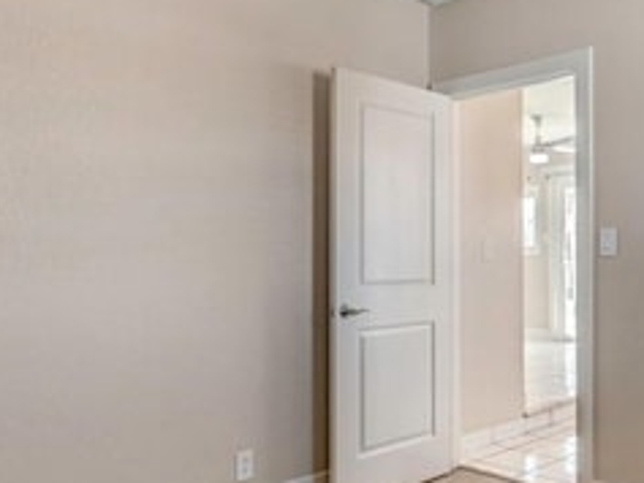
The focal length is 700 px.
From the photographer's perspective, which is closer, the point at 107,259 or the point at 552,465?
the point at 107,259

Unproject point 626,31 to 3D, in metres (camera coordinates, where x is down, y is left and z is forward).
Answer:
(-0.94, -1.37, 2.93)

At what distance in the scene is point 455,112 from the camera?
374 cm

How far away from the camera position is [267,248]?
10.5 feet

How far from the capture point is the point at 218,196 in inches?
120

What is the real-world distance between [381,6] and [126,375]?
221 centimetres

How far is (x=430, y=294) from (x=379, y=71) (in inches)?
46.9

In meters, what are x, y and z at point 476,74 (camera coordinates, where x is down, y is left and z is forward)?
(-0.88, -0.84, 3.58)

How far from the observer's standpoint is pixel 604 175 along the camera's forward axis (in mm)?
2978

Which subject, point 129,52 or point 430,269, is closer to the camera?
point 129,52

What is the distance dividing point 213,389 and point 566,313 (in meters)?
7.04

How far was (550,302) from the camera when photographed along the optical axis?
29.9ft

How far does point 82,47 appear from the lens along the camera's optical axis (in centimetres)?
275

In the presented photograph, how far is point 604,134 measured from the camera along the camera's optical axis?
2990 millimetres

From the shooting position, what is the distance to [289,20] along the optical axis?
10.8 feet

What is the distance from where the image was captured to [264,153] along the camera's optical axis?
126 inches

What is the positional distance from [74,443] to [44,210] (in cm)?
85

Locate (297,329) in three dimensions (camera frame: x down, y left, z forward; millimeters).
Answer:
(411, 80, 3275)

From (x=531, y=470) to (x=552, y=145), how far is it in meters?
5.21

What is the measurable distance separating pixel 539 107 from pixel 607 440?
4386mm
